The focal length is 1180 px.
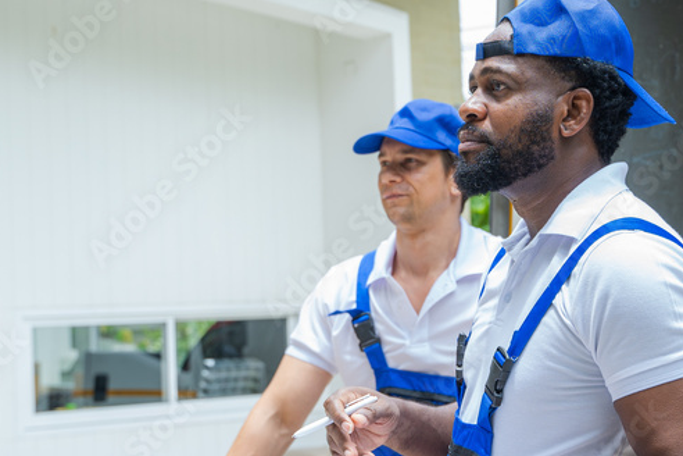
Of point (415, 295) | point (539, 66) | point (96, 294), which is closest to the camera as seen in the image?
point (539, 66)

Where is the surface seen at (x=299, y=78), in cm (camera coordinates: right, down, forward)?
(-29, -104, 834)

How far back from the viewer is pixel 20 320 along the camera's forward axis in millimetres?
6978

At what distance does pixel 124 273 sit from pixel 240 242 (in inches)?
34.6

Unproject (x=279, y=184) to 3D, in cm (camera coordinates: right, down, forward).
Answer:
(-42, -30, 819)

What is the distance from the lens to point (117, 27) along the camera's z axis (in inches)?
295

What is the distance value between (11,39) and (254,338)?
248 cm

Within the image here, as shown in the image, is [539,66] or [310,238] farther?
[310,238]

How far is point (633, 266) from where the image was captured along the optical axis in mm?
1621

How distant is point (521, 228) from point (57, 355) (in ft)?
18.4

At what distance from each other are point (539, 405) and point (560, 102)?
502 mm

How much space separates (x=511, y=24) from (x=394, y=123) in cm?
147

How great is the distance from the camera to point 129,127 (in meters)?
7.52

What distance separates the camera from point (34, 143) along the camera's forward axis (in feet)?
23.3

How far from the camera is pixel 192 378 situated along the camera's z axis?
7.81m

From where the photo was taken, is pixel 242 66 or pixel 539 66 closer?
pixel 539 66

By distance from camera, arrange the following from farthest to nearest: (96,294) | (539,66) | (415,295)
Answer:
(96,294)
(415,295)
(539,66)

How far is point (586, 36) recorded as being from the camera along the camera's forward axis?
1876mm

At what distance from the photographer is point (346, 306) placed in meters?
3.13

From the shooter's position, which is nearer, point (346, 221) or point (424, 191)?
point (424, 191)

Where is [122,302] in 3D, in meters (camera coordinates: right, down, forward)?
(-1.33, 0.46, 7.44)

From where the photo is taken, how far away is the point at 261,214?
8.09 meters

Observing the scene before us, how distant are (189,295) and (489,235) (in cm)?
452
